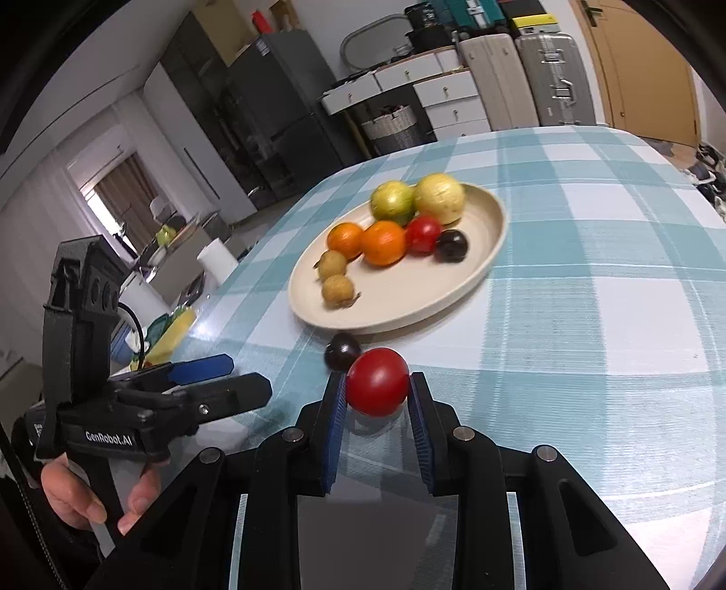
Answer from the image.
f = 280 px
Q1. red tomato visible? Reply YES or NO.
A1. YES

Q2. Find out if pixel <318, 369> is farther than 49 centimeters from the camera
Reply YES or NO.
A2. NO

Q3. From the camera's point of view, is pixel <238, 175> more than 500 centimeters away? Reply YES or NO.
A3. NO

